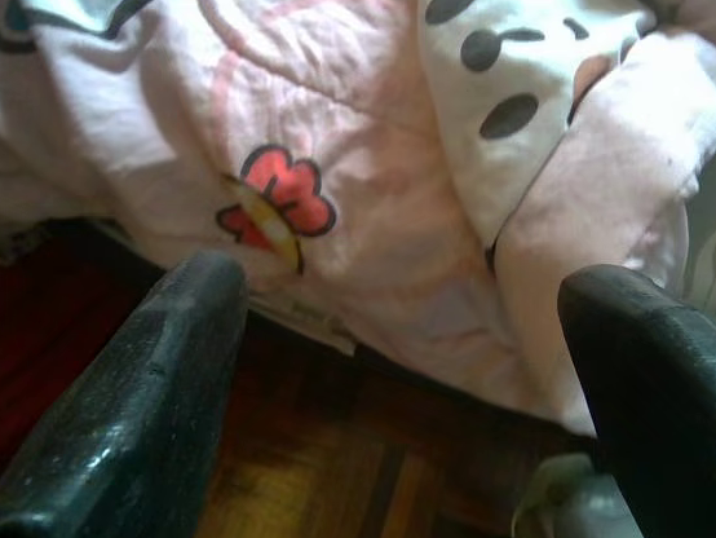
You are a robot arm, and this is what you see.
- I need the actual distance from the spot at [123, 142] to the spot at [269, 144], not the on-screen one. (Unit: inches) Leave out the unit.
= 3.3
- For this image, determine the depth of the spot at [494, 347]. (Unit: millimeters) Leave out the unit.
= 289
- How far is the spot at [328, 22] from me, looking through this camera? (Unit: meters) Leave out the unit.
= 0.289
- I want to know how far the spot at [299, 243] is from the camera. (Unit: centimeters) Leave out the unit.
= 28.1
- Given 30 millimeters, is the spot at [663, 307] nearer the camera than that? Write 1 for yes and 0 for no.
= 0
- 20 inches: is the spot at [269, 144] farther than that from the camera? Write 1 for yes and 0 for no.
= 0
